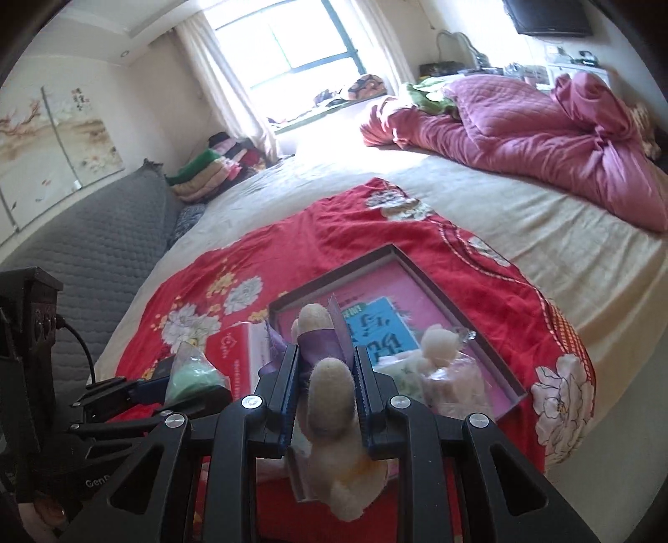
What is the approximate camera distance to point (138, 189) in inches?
50.30

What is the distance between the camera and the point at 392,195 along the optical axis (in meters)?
0.599

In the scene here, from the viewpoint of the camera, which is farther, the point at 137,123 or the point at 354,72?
the point at 354,72

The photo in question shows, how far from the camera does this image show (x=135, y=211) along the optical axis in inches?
45.89

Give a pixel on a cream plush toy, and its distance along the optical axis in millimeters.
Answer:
(332,389), 87 millimeters

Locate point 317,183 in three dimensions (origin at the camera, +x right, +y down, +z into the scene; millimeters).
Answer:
(-44, -385, 919)

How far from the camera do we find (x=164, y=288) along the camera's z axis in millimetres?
722

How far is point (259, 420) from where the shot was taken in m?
0.072

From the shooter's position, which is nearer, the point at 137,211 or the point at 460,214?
the point at 460,214

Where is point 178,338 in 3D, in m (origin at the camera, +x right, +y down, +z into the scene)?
(-0.352, 0.122, 0.523)

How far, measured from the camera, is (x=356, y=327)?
0.342 m

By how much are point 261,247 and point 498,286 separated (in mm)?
569

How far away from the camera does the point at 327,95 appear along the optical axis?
272.0 cm

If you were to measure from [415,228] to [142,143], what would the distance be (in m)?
2.617

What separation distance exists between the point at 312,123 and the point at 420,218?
2.639m

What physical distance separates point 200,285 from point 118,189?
47.26 inches

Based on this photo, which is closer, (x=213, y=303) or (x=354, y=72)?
(x=213, y=303)

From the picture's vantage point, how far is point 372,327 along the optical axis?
0.330m
